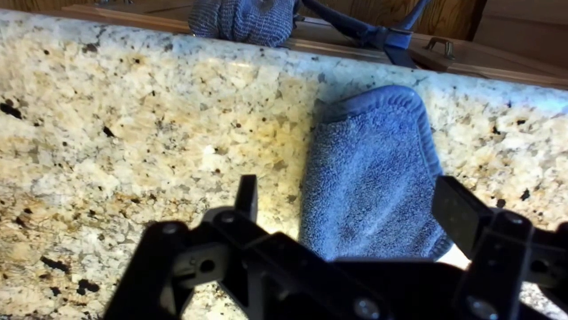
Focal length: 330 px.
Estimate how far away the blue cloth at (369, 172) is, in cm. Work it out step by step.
Physical size ≈ 12.0 cm
Endpoints: (305, 173), (442, 172)
Apparent size = √((442 − 305)² + (173 − 172)²) = 137 px
Distance from the camera = focal length × physical size ÷ apparent size = 330 × 12.0 ÷ 137 = 28.9 cm
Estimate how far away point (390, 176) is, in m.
0.274
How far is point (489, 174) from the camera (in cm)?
29.2
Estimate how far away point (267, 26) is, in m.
0.337
